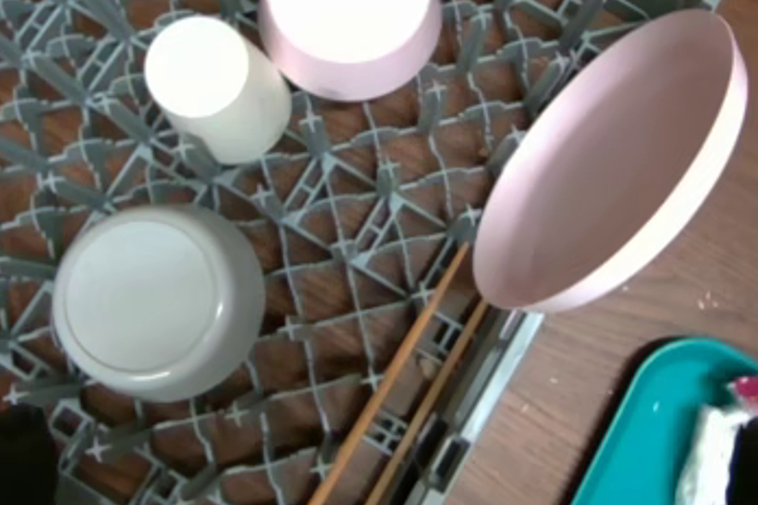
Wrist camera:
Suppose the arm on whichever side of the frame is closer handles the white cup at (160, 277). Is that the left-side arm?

Yes.

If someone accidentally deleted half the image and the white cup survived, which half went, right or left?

Right.

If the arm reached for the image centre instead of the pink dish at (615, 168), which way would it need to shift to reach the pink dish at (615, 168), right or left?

Right.

